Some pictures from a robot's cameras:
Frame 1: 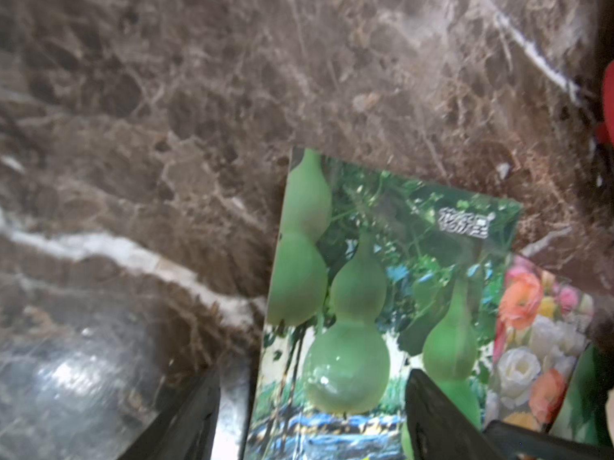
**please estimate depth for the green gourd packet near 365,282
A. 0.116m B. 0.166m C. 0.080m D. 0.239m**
A. 0.116m

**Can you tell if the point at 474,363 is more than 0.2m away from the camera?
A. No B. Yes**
A. No

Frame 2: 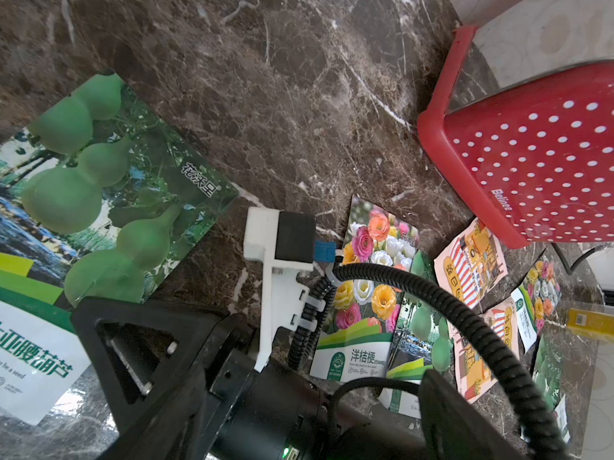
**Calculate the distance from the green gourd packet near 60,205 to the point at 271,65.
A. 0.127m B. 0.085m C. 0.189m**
C. 0.189m

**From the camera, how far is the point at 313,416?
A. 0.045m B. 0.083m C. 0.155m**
C. 0.155m

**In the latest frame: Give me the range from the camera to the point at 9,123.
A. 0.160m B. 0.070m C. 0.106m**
A. 0.160m

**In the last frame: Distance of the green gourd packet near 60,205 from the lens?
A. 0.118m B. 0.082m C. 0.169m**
C. 0.169m

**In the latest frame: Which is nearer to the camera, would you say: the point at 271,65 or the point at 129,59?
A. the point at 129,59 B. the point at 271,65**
A. the point at 129,59

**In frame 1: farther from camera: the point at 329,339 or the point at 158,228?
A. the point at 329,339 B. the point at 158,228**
A. the point at 329,339

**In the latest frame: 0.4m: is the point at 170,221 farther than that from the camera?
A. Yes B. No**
B. No

